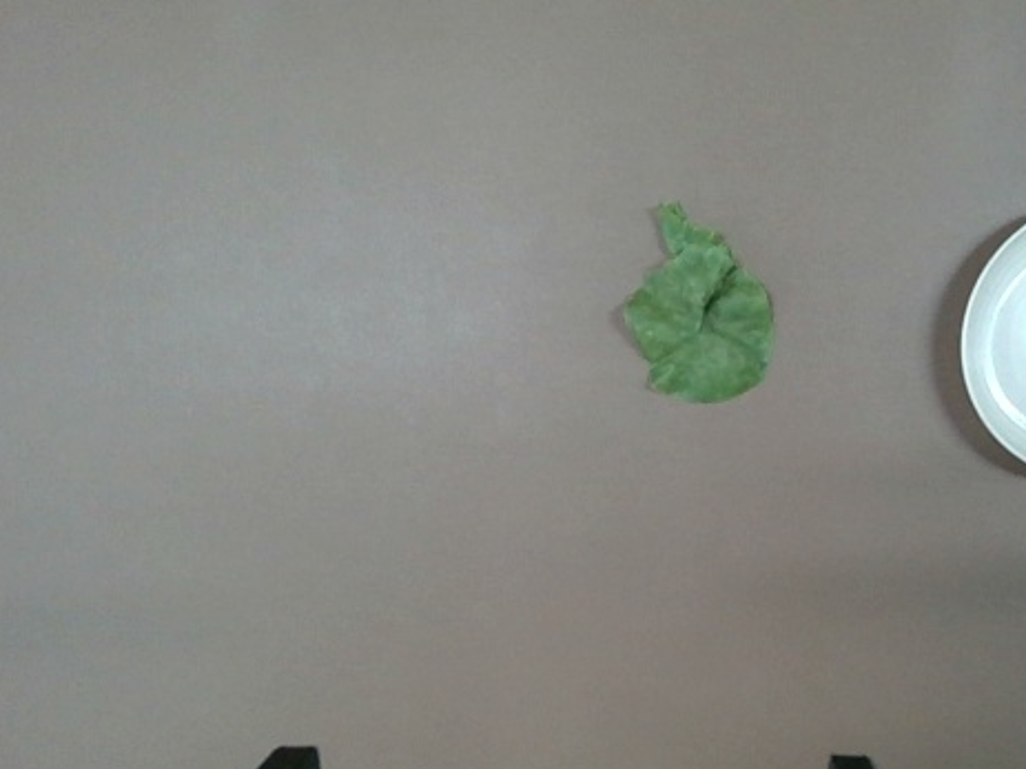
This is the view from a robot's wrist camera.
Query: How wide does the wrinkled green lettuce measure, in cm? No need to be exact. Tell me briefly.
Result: Width-wise, the wrinkled green lettuce comes in at 10 cm.
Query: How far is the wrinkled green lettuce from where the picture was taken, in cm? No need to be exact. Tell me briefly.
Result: Along the camera's viewing axis, the wrinkled green lettuce is 62 cm out.
